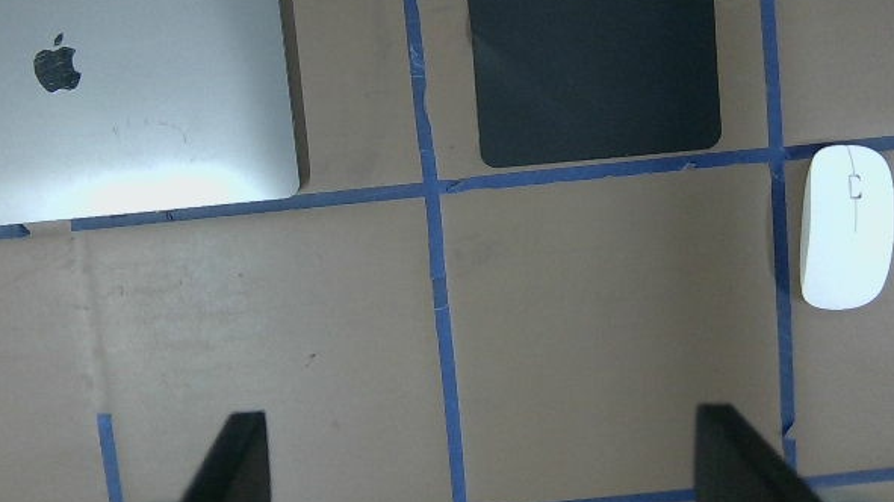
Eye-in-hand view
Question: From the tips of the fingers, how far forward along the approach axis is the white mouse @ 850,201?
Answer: 12.2 inches

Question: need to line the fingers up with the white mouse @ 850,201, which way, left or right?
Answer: right

